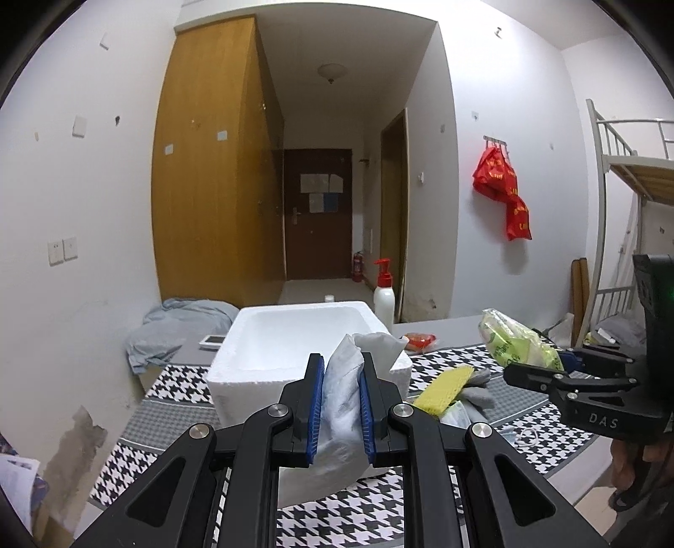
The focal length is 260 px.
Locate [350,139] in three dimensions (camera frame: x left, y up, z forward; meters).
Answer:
(-0.170, 2.362, 3.493)

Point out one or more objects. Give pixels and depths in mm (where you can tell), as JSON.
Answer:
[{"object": "open foam box", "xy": [303, 350]}, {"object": "grey glove", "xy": [478, 390], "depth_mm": 342}, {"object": "checked tablecloth", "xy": [497, 411], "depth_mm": 329}, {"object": "white pump bottle", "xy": [384, 297], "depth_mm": 474}, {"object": "yellow sponge", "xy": [445, 382], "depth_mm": 377}, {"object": "green plastic packet", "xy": [512, 344], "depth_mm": 175}]

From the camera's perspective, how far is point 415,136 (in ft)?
5.797

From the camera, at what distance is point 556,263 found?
5.050 feet

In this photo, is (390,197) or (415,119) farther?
(390,197)

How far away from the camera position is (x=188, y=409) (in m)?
0.340

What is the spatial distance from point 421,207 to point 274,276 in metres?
1.752

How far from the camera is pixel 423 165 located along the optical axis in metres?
1.713

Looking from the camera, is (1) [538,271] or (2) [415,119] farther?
(2) [415,119]

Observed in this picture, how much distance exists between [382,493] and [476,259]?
4.992 feet

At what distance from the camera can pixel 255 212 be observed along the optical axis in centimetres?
182.2

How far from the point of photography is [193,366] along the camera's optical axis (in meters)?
0.464

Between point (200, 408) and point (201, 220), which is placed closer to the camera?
point (200, 408)

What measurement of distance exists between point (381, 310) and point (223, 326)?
1051 mm

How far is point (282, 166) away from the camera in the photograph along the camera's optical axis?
3.448 m

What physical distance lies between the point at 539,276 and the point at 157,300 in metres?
2.695

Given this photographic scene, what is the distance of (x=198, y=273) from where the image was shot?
1388 millimetres

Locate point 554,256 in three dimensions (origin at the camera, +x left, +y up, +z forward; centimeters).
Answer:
(-170.4, 28.9, 151.9)
